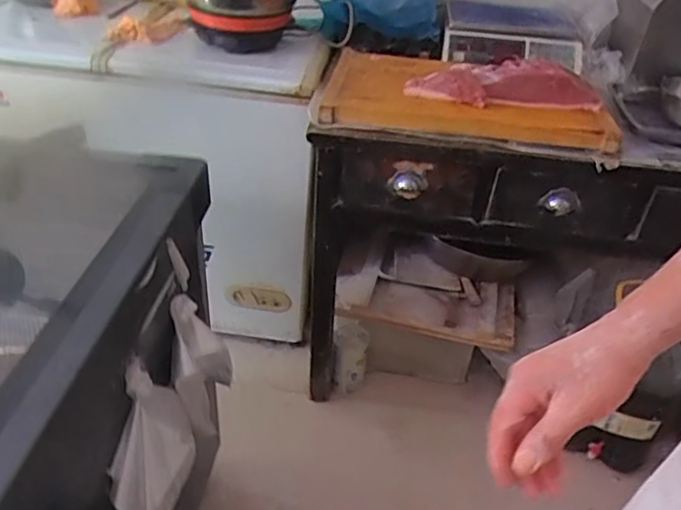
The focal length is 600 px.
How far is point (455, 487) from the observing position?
1.521 meters

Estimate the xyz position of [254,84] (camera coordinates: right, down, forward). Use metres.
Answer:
(-0.208, -0.412, 1.443)

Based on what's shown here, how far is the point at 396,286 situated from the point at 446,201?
1.531 feet

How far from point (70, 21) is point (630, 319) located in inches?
59.86

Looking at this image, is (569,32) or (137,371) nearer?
(137,371)

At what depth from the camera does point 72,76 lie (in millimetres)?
1350

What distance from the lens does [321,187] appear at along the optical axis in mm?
1354

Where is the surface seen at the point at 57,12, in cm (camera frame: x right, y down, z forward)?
(-71.3, -61.0, 149.1)

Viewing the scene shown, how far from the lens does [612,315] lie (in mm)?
490

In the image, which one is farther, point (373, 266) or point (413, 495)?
point (373, 266)

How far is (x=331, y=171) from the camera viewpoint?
1.342m

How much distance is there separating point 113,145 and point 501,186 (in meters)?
1.069

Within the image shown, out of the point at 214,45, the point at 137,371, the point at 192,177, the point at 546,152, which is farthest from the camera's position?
the point at 214,45

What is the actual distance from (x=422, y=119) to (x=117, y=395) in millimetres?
855

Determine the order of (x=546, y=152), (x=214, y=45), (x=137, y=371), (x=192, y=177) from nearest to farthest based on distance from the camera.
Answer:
(x=137, y=371) → (x=192, y=177) → (x=546, y=152) → (x=214, y=45)

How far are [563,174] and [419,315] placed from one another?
594 millimetres

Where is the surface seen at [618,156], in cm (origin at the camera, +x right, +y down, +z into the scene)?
(56.9, -20.2, 123.9)

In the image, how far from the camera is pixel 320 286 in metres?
1.635

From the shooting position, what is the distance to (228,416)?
1.719 meters

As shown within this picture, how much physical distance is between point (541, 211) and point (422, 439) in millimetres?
828

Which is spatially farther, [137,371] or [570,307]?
[570,307]

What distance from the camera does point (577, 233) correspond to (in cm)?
137.0

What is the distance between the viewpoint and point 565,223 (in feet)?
4.438
